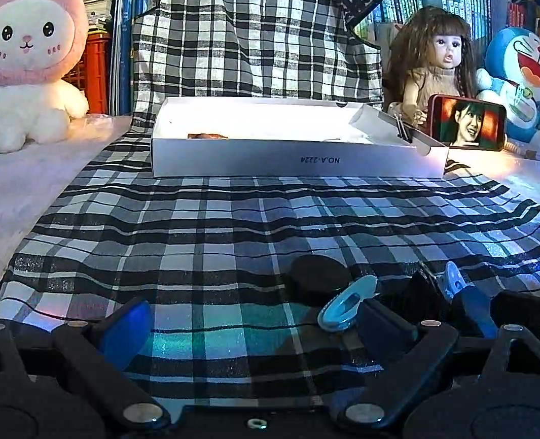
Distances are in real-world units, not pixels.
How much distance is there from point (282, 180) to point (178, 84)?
0.896ft

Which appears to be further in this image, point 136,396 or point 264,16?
point 264,16

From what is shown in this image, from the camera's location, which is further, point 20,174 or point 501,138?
point 501,138

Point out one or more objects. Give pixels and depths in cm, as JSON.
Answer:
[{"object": "draped plaid shirt", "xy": [259, 29], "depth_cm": 53.2}, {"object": "phone playing video", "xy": [467, 123], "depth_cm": 52.0}, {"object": "white shallow box", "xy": [299, 156], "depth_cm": 33.7}, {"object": "pink rabbit plush", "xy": [28, 49], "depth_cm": 36.2}, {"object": "doll", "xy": [436, 60], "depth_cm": 53.8}, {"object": "dark binder clip", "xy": [429, 293], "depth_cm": 16.2}]

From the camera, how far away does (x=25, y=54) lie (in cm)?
36.2

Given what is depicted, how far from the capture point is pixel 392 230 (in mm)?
262

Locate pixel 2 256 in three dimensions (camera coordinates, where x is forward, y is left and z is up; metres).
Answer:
(0.198, 0.171, -0.025)

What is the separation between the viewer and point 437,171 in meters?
0.375

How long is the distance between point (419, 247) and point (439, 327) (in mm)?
159

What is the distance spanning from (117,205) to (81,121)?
325 millimetres

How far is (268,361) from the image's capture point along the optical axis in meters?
0.155

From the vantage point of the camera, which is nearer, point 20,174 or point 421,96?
point 20,174

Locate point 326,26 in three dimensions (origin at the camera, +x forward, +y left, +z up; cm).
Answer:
(55.9, -9.5, 31.5)

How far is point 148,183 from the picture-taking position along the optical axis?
308 millimetres

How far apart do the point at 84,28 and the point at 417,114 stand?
19.27 inches

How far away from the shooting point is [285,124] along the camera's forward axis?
1.696ft

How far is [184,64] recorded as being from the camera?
510 millimetres

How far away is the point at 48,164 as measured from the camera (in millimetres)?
352
